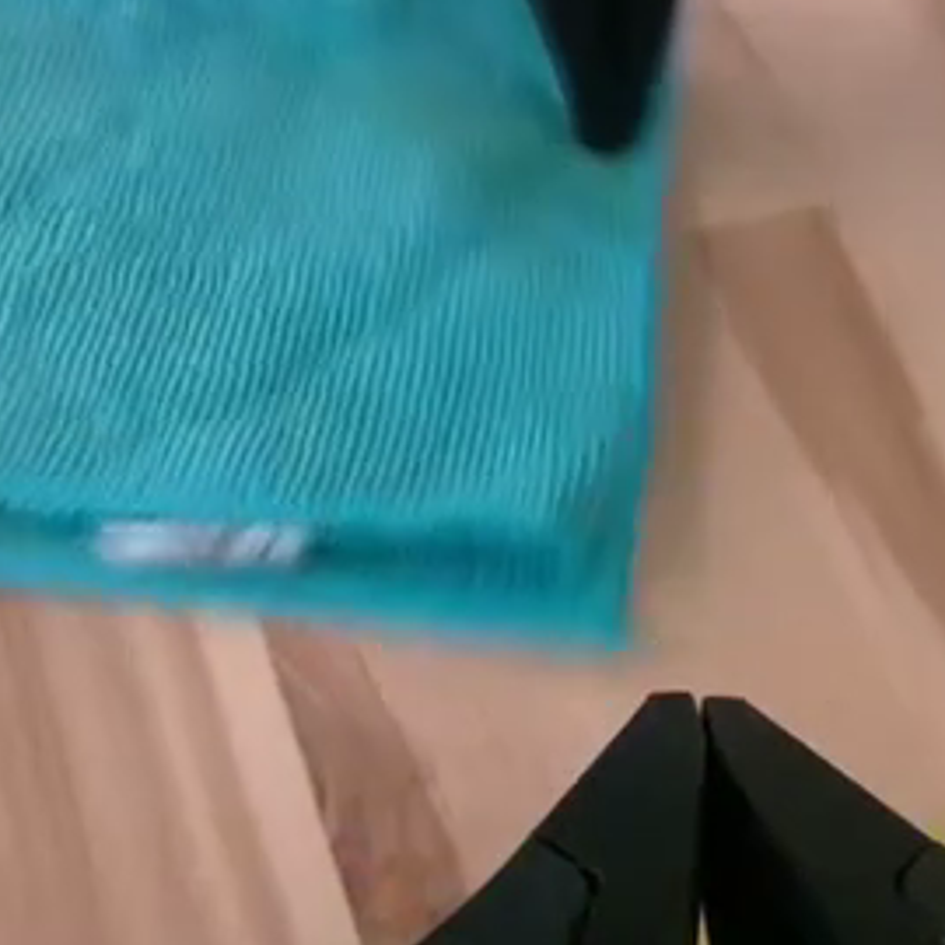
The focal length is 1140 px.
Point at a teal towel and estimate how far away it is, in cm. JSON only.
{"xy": [71, 253], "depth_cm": 19.2}
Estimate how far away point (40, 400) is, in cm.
17.8
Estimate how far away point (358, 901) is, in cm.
15.3
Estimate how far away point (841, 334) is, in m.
0.211
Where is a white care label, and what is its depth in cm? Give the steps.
Position in the image: (141, 544)
Opposite edges: (96, 544), (309, 544)
Apparent span = 309 − 96 = 213 px
Real span ≈ 3.1 cm
Distance = focal length × real span ÷ apparent span = 1140 × 3.1 ÷ 213 = 16.6 cm
